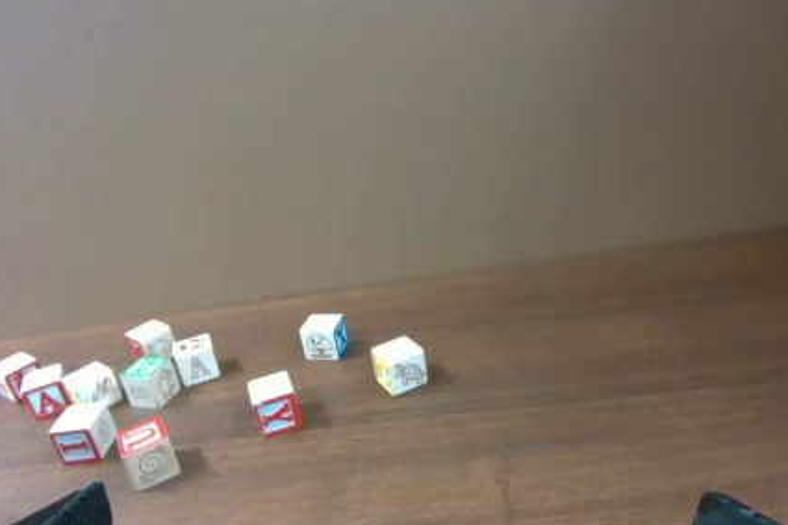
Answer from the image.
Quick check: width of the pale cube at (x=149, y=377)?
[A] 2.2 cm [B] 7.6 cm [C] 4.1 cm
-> [C] 4.1 cm
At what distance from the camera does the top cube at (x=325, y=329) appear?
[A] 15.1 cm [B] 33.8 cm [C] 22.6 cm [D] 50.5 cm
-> [D] 50.5 cm
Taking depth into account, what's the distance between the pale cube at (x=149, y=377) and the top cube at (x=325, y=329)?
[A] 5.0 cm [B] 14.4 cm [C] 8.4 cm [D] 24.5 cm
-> [B] 14.4 cm
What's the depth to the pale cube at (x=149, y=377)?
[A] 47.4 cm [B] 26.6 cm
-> [A] 47.4 cm
